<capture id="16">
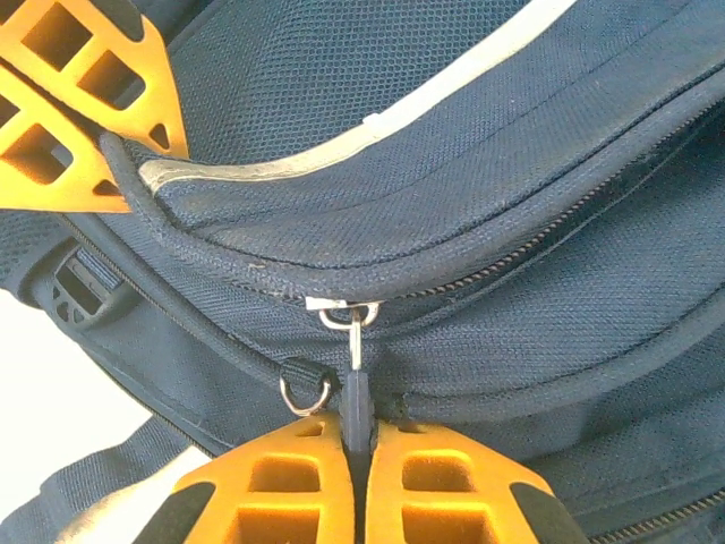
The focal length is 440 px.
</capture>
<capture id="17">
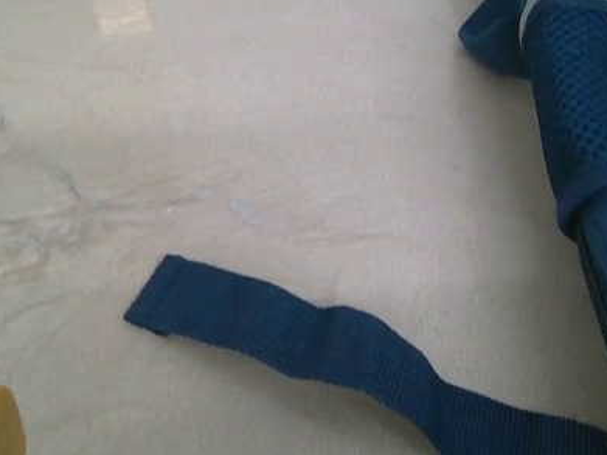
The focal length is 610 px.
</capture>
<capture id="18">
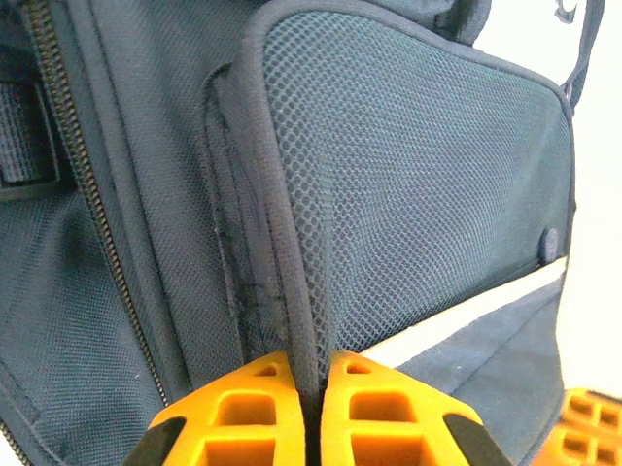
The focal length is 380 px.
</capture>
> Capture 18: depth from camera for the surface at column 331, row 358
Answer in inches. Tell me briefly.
About 3.3 inches from the camera.
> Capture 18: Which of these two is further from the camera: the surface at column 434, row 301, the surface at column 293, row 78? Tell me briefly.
Probably the surface at column 434, row 301.
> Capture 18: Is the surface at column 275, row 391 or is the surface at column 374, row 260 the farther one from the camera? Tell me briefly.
the surface at column 374, row 260
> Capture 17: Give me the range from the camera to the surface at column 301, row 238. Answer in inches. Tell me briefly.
Roughly 7.5 inches.
